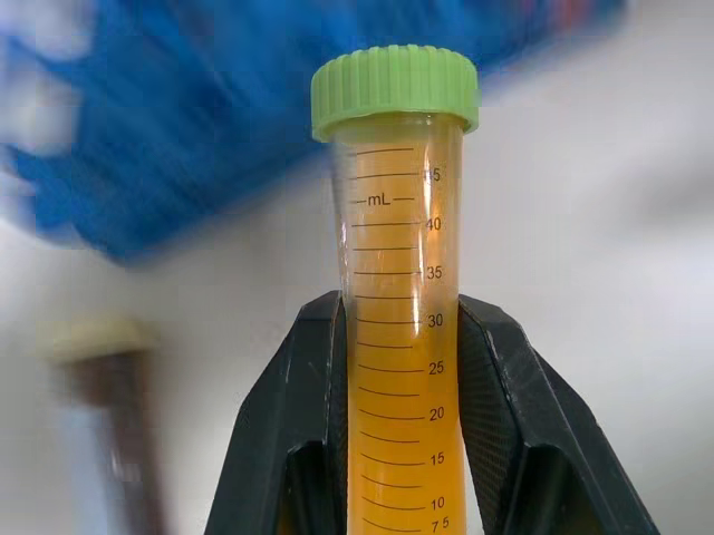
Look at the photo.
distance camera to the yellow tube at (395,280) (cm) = 8
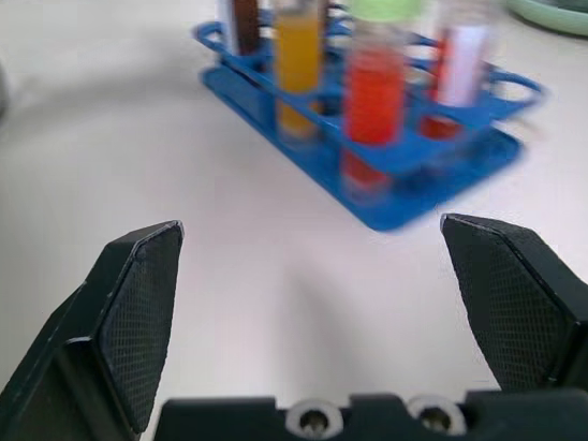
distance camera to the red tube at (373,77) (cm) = 19
